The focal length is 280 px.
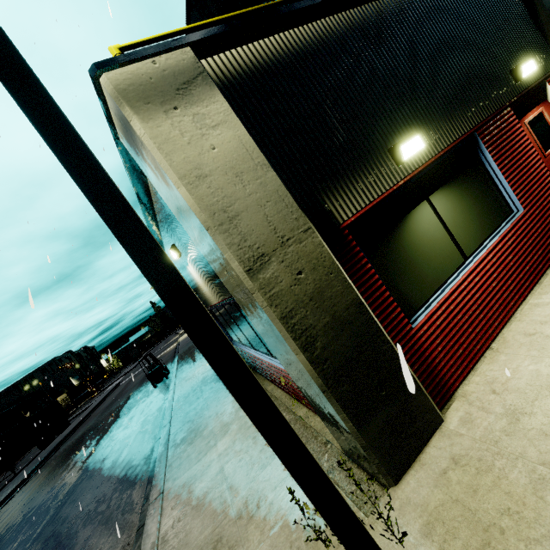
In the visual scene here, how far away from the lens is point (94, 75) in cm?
246

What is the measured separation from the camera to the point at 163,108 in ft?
8.61

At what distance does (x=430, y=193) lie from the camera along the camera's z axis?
405 centimetres

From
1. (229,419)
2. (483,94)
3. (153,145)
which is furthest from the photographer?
(229,419)

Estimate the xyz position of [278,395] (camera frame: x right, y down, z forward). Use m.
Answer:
(0.09, 2.81, 6.39)

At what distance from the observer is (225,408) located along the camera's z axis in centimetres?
740

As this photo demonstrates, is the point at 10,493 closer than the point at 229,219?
No

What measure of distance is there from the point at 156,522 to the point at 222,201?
5.59 m

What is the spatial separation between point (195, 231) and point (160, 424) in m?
10.4

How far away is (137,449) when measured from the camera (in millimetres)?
9852

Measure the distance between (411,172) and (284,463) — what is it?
12.5 feet

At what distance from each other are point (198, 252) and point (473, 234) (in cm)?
440

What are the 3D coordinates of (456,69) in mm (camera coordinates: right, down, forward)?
(2969, -3362, 4492)

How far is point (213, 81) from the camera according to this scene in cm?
286

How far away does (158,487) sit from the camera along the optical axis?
19.0ft

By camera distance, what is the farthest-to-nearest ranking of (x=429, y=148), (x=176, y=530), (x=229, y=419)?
(x=229, y=419) > (x=176, y=530) > (x=429, y=148)

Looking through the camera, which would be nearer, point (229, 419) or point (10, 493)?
point (229, 419)

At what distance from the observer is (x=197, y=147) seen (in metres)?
2.67

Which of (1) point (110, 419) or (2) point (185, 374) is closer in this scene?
(2) point (185, 374)

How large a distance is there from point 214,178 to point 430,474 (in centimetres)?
359

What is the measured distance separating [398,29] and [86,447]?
2225cm

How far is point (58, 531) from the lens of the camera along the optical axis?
780 cm

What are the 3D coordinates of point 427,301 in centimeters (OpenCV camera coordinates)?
(205, 35, 369)
